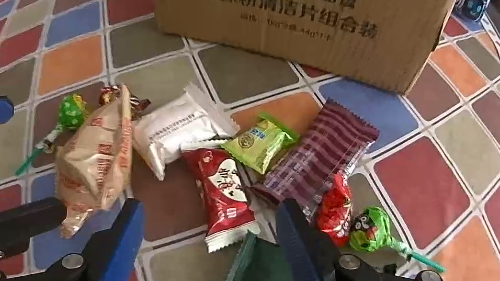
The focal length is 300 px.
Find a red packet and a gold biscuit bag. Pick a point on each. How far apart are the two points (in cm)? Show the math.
Red packet: pixel (223, 193), depth ≈ 14.9 cm
Gold biscuit bag: pixel (96, 164), depth ≈ 13.3 cm
Difference in the image plane ≈ 6.3 cm
Depth difference = 14.9 − 13.3 = 1.6 cm
Distance = √(difference in the image plane² + depth difference²) = √(6.3² + 1.6²) = 6.5 cm
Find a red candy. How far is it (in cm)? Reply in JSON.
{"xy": [333, 212], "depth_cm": 13.8}
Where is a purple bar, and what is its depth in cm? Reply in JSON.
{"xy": [316, 164], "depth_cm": 16.8}
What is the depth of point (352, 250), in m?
0.139
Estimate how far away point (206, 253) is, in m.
0.149
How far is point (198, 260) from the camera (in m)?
0.147
